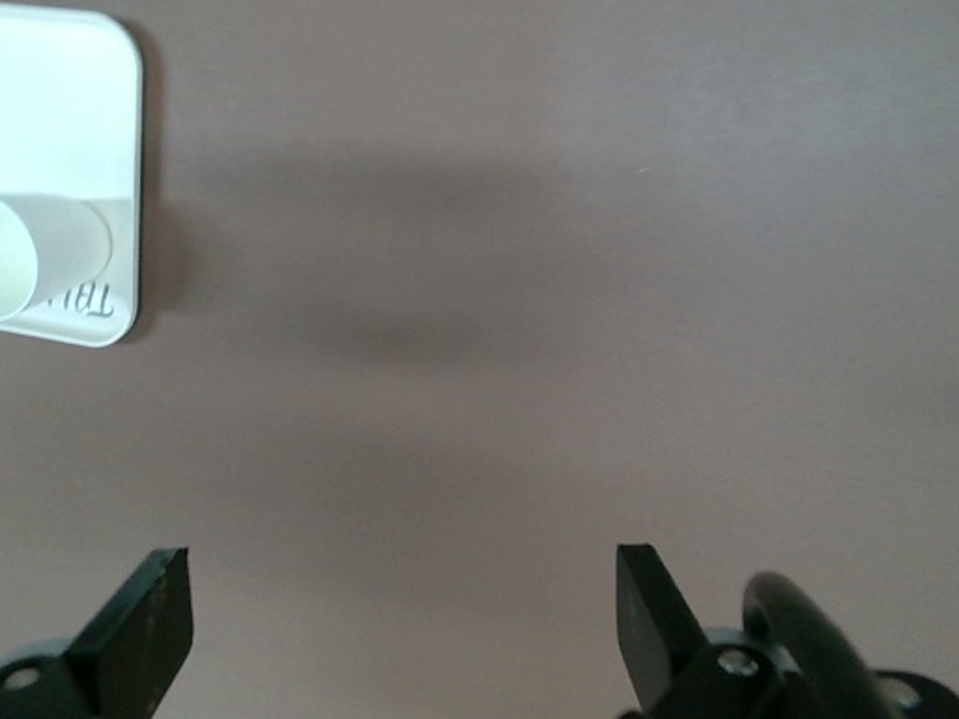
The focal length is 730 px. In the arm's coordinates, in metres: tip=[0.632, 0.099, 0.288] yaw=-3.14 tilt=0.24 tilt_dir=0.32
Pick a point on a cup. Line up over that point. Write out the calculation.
Cup: pixel (8, 253)
Where the gripper would land: (534, 303)
Gap right in the picture ≈ -0.310 m
Gap up in the picture ≈ 0.034 m
Picture right, in the arm's axes = (cos(yaw), sin(yaw)) = (cos(-3.14), sin(-3.14)) = (-1.000, -0.002)
Picture up, in the arm's axes = (-sin(yaw), cos(yaw)) = (0.002, -1.000)
Move = gap right * picture right + gap up * picture up = -0.310 * (-1.000, -0.002) + 0.034 * (0.002, -1.000) = (0.310, -0.033) m
Target = tip + move = (0.632, 0.099) + (0.310, -0.033) = (0.942, 0.066) m
Length of the move = sqrt(0.310^2 + (-0.033)^2) = 0.312 m
Already lined up (within 0.02 m)? 0.312 >= 0.02, so no
